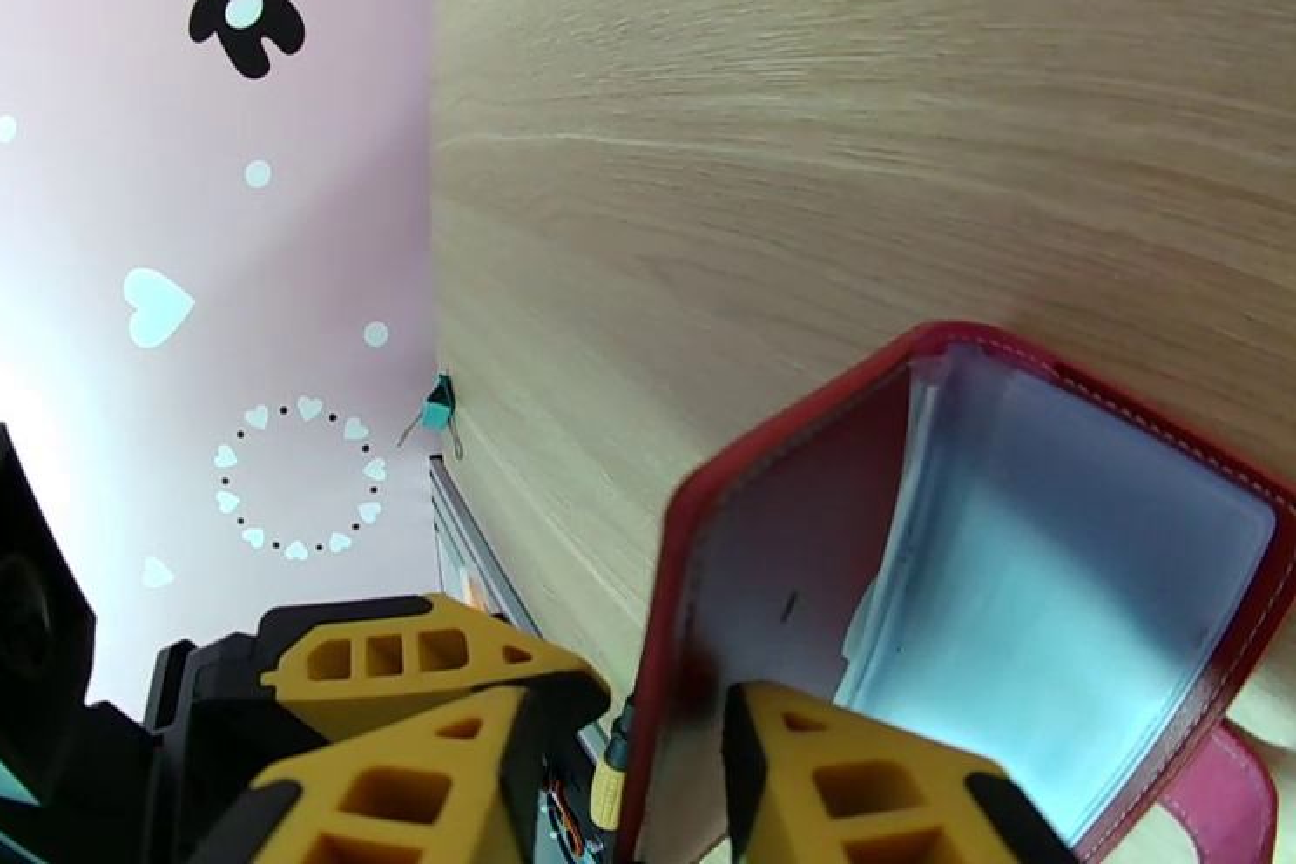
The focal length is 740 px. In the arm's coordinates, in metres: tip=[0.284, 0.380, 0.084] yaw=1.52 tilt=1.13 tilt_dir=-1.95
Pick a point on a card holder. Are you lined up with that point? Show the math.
Card holder: at (969, 546)
Spot straight below the gripper: (822, 651)
Error right in the picture ≈ 0.001 m
Error up in the picture ≈ 0.009 m
Picture right, in the arm's axes = (cos(yaw), sin(yaw)) = (cos(1.52), sin(1.52)) = (0.051, 0.999)
Picture up, in the arm's axes = (-sin(yaw), cos(yaw)) = (-0.999, 0.051)
Move = error right · picture right + error up · picture up = 0.001 · (0.051, 0.999) + 0.009 · (-0.999, 0.051) = (-0.009, 0.001) m
Target = tip + move = (0.284, 0.380) + (-0.009, 0.001) = (0.275, 0.381) m
Distance to move = √((-0.009)² + 0.001²) = 0.009 m
Lined up (within 0.02 m)? 0.009 < 0.02, so yes
